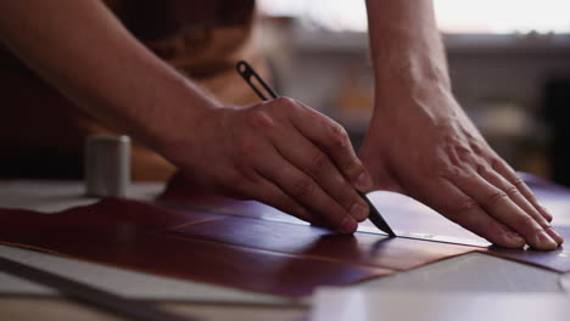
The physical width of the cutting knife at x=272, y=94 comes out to 1 cm.
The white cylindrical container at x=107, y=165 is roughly 5 cm across.
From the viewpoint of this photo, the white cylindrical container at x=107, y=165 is 77 cm away.
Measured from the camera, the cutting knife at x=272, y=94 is 64 cm away.
